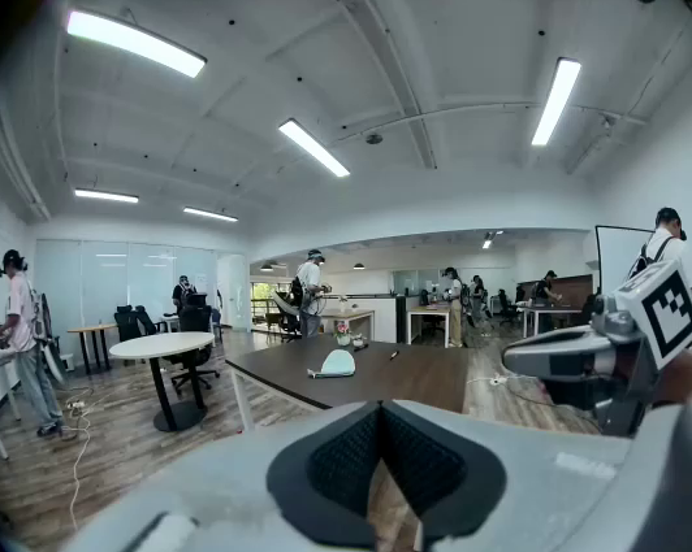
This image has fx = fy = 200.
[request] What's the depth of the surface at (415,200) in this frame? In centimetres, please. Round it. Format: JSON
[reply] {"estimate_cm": 327}
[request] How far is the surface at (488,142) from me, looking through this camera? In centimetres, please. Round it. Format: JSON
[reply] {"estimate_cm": 229}
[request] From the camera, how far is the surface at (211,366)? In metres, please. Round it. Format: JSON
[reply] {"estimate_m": 2.64}
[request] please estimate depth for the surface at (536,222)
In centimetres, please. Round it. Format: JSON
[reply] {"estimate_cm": 213}
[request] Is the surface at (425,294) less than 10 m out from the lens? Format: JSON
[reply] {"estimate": true}
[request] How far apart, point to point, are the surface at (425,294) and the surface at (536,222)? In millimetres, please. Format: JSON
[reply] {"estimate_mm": 2809}
